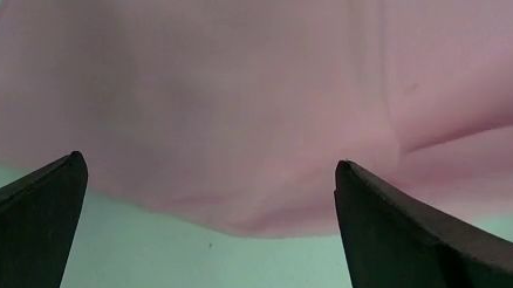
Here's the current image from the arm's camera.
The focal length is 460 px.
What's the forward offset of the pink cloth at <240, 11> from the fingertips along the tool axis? 13.8 centimeters.
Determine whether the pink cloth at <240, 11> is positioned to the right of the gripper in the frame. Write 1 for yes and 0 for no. 1
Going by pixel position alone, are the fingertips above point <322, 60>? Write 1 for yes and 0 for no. 0.
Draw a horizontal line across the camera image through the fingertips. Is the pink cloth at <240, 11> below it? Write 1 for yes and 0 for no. 0.
